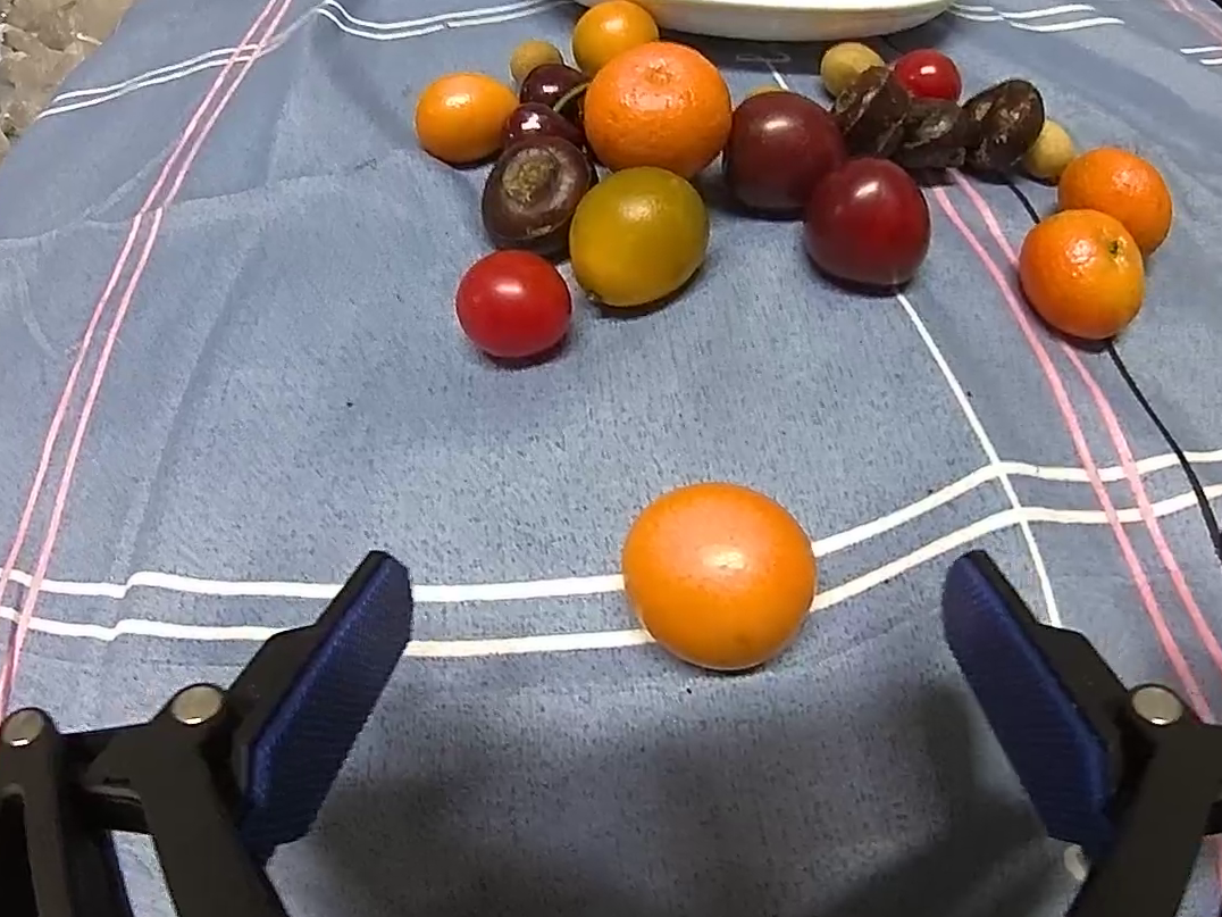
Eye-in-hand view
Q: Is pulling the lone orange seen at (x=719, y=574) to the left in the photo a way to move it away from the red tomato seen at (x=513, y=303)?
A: No
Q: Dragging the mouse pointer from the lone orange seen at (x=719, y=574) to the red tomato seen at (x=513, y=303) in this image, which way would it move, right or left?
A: Left
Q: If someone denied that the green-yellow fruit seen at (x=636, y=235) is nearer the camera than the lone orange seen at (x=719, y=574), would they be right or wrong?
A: Right
